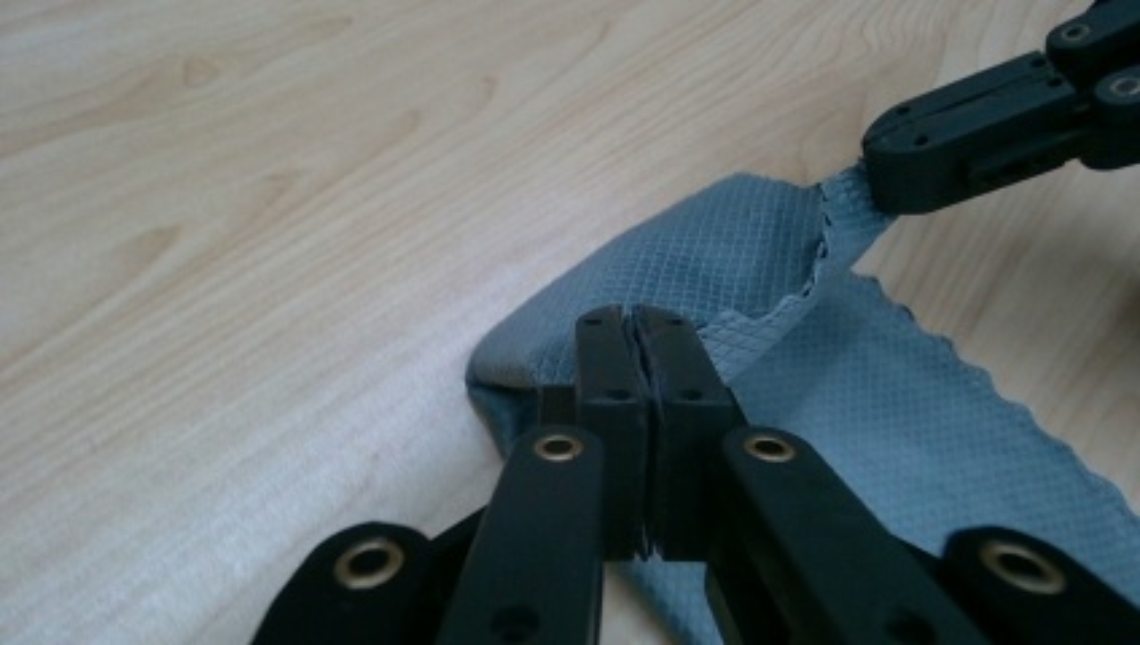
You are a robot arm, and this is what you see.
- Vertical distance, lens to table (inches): 5.5
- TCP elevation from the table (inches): 1.6
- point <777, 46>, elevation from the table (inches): 0.0
